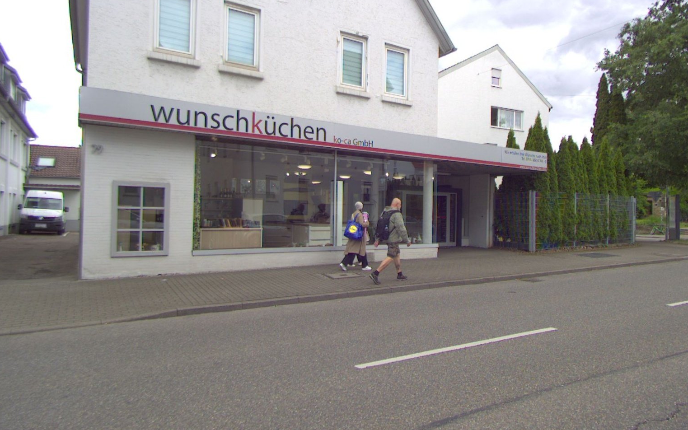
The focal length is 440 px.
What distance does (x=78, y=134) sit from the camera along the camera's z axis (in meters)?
8.98

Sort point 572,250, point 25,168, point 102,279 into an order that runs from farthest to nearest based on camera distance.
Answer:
1. point 25,168
2. point 572,250
3. point 102,279

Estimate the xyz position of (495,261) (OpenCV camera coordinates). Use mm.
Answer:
(4252, 1263, 12300)

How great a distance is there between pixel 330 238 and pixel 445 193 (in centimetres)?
771

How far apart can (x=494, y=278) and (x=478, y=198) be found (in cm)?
784

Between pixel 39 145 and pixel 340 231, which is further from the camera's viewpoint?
pixel 39 145

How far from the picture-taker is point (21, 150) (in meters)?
31.9

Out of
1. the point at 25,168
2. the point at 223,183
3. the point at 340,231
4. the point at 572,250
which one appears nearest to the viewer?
the point at 340,231

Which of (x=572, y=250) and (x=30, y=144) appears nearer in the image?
(x=572, y=250)

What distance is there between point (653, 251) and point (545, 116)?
67.5 feet

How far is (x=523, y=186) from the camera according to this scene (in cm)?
1623

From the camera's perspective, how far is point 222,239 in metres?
10.9

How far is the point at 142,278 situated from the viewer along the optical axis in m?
9.02

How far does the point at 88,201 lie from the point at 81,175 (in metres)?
0.50

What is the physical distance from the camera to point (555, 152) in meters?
16.9

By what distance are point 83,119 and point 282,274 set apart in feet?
16.1

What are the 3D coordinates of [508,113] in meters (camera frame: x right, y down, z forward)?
(12.47, -7.40, 32.83)

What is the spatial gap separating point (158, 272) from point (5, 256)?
17.4ft

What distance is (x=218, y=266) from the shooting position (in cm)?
1033

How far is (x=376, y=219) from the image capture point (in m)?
9.22

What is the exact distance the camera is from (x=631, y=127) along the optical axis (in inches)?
884

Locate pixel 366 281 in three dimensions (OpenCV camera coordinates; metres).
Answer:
(0.47, 1.30, 9.13)

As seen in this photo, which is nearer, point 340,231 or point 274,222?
point 340,231
